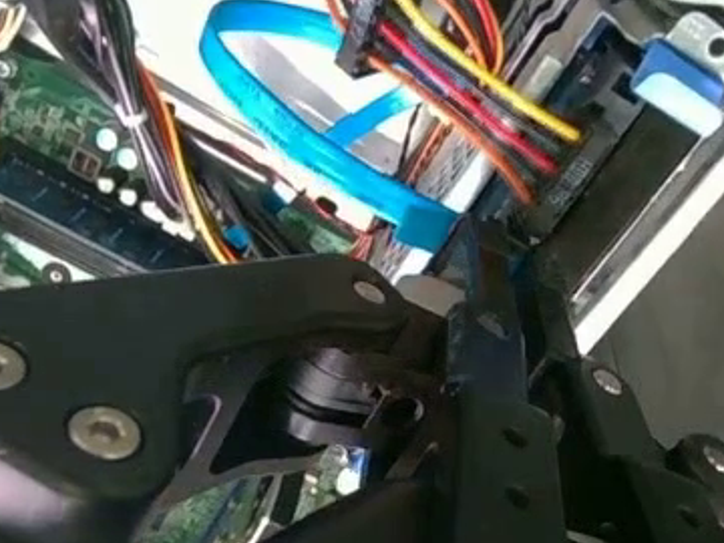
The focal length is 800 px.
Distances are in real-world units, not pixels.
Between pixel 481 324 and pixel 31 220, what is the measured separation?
9.65 inches

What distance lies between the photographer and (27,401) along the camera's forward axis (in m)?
0.071

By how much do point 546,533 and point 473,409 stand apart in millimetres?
18

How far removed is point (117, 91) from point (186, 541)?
0.254 m

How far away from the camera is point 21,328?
0.079 m

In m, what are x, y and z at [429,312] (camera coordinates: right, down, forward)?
(0.010, 0.006, 0.117)

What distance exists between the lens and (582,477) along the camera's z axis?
10.6 centimetres

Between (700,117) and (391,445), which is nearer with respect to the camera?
(391,445)

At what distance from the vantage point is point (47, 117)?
31.3 cm

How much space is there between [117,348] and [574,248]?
0.346ft

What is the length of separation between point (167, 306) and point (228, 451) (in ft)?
0.074

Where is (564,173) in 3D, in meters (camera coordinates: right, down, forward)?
(0.038, -0.018, 0.147)

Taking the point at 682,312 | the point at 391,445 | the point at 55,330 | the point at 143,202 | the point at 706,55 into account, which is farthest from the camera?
the point at 143,202

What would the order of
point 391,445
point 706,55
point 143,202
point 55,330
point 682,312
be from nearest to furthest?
1. point 55,330
2. point 391,445
3. point 706,55
4. point 682,312
5. point 143,202

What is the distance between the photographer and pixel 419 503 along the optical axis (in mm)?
83

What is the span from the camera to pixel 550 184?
0.490 ft

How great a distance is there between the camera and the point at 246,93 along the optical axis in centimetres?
16.5

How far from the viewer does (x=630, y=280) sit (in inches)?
6.35

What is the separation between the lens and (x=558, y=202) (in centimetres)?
15.1

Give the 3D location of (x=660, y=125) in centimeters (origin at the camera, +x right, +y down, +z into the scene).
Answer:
(5.6, -2.8, 14.7)

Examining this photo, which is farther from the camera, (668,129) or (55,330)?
(668,129)

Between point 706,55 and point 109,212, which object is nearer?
point 706,55
